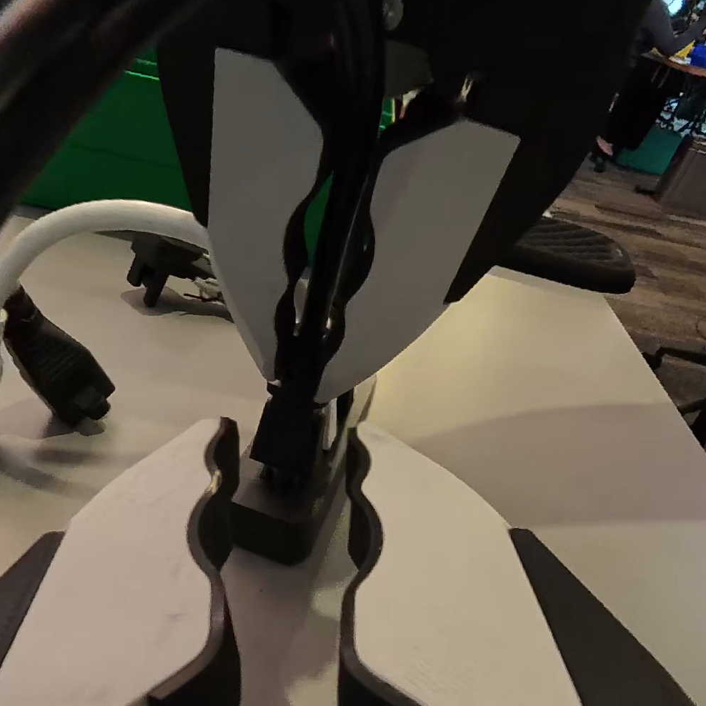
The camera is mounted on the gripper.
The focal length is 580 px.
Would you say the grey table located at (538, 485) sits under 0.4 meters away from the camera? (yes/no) Yes
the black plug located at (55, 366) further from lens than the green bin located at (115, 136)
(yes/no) No
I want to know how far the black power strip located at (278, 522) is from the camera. About 19.4 centimeters
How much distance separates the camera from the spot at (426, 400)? About 33.3 centimeters
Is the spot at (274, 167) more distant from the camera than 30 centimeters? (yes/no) No
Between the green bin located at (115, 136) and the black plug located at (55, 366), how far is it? About 23.5 centimeters
